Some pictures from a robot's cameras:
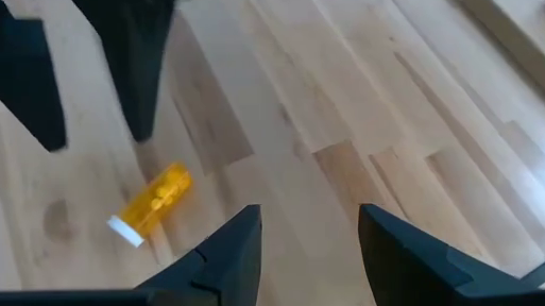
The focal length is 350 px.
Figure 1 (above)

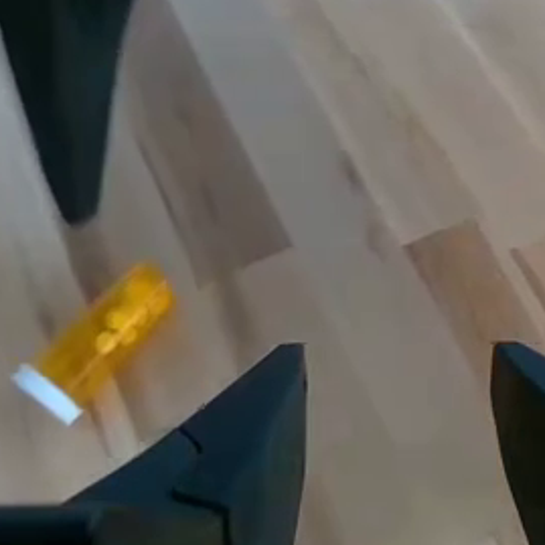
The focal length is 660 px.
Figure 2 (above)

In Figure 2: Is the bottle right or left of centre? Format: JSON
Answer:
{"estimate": "left"}
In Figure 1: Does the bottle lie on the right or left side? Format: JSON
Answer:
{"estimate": "left"}
